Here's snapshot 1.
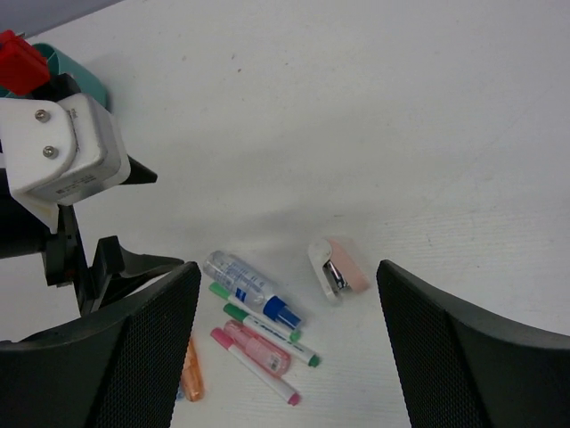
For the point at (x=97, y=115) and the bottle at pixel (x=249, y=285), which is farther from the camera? the bottle at pixel (x=249, y=285)
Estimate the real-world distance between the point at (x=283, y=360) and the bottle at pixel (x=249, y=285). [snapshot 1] 3.3 in
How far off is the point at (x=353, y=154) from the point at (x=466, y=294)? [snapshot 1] 7.2 in
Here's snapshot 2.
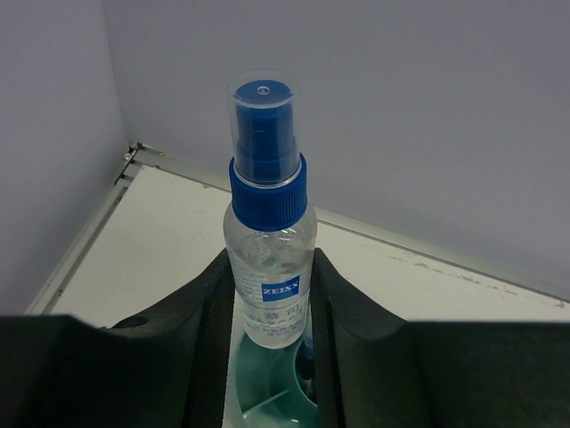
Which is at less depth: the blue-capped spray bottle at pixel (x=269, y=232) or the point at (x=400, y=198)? the blue-capped spray bottle at pixel (x=269, y=232)
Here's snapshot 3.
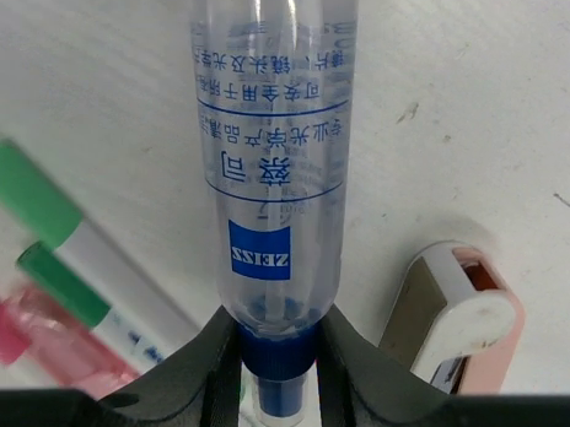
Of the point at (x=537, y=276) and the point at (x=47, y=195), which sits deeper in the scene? the point at (x=537, y=276)
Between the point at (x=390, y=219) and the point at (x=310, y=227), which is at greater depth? the point at (x=390, y=219)
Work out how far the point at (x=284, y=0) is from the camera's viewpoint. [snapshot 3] 3.2 in
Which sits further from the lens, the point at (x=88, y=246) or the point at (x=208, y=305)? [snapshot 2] the point at (x=88, y=246)
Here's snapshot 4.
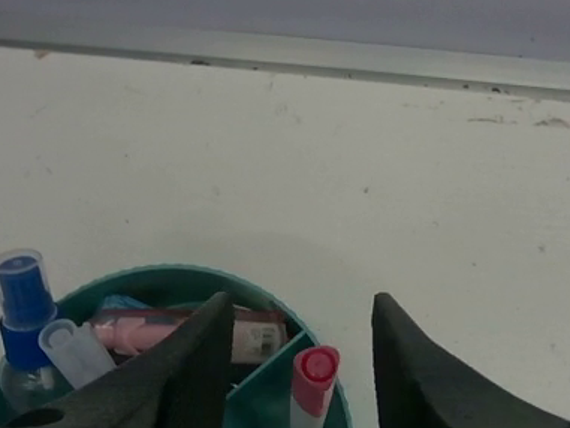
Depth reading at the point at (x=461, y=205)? 13.3 in
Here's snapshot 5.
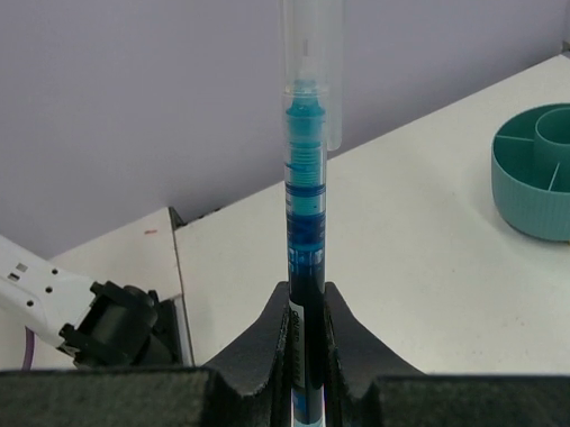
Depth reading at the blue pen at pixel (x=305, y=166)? 3.9 in
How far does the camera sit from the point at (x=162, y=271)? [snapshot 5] 25.5 in
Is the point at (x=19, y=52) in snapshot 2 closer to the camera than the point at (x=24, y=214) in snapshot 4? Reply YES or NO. YES
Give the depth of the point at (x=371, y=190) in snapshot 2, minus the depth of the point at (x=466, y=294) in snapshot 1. 6.5 in
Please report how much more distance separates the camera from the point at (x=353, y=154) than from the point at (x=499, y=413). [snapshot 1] 12.9 in
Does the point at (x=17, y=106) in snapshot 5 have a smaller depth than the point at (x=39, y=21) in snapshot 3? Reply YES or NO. NO
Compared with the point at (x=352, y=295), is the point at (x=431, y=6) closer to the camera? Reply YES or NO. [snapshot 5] NO
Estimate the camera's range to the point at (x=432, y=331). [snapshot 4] 12.4 in
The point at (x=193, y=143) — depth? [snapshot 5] 27.1 in
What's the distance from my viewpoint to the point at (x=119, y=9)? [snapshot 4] 16.0 in
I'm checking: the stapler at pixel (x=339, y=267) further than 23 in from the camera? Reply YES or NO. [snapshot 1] NO
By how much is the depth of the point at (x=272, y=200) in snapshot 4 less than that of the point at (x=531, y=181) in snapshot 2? 2.8 in
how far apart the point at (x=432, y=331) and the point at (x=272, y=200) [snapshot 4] 4.7 in
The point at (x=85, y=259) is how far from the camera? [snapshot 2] 15.5 in
